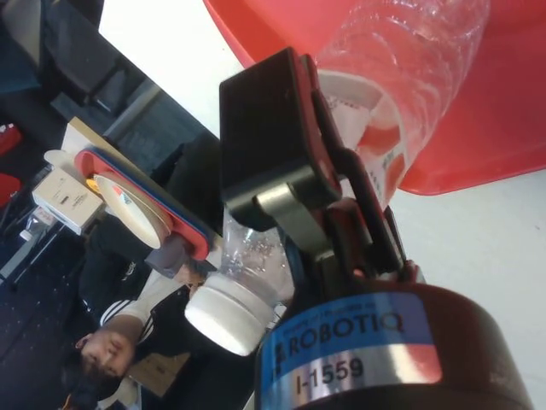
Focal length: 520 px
The seated person @ 112,359: more than 0.82 metres from the lens or not? (Y/N)
Answer: Y.
Point 3,365: more than 9 metres from the lens or not? (Y/N)
Answer: N.
Point 184,223: more than 0.8 metres from the lens or not? (Y/N)
Answer: Y.
Point 102,161: more than 0.8 metres from the lens or not? (Y/N)
Answer: Y.
Point 39,357: more than 6.7 metres from the lens or not? (Y/N)
Answer: N.
